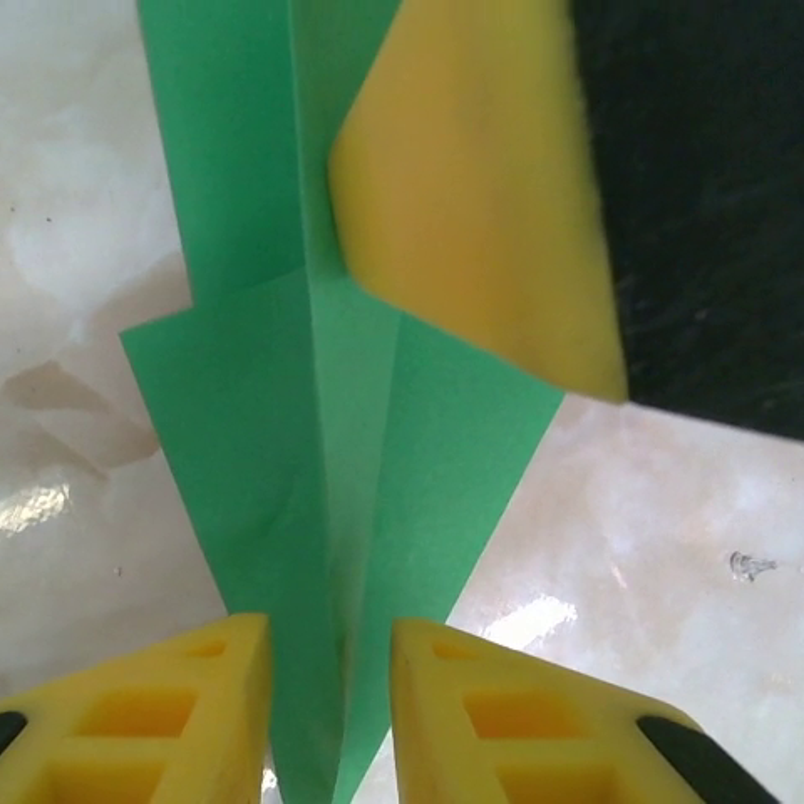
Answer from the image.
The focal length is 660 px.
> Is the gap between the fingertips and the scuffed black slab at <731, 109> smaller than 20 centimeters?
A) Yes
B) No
A
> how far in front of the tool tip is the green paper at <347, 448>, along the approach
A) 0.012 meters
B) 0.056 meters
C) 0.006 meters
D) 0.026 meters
D
